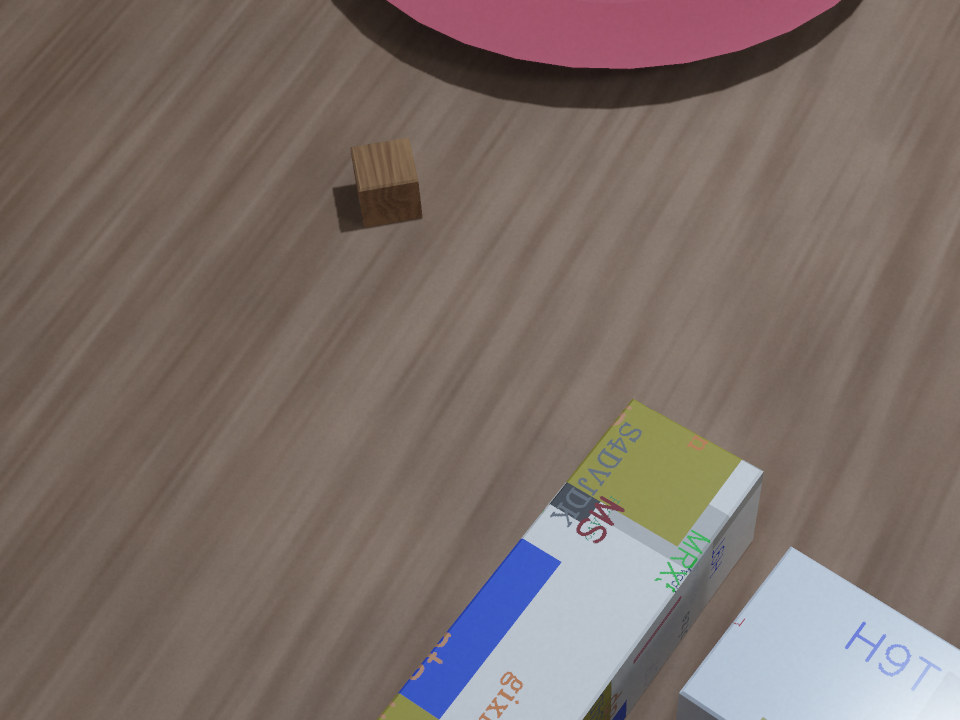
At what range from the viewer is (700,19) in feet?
2.10

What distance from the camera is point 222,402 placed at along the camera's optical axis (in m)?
0.57

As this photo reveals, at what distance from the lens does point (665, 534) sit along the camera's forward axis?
487 millimetres

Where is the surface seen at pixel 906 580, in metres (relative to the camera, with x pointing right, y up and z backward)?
(0.125, -0.064, -0.521)

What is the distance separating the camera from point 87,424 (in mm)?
566

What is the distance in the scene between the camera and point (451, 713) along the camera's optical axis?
1.510ft

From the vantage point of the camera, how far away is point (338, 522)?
0.54 m

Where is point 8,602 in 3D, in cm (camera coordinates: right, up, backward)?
(-14.0, -7.2, -53.1)

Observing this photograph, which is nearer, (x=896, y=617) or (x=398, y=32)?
(x=896, y=617)

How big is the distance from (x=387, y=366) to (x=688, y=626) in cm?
13.2

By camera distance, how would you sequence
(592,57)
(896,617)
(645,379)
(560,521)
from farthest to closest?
(592,57) > (645,379) > (560,521) > (896,617)

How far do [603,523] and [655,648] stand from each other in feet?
0.12

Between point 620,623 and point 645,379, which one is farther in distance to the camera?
point 645,379

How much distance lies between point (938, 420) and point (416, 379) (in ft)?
0.54

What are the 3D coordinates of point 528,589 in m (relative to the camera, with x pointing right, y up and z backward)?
(0.013, -0.062, -0.480)

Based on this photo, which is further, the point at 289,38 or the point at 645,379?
the point at 289,38

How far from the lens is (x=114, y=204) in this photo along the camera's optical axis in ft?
2.03

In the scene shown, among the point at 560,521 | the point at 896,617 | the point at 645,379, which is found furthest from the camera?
the point at 645,379

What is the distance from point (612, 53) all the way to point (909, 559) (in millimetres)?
209

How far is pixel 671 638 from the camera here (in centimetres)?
50.1

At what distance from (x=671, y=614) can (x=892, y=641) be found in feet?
0.21

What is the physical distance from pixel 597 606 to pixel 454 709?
0.05 m

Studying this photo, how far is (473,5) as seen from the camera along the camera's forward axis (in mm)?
648
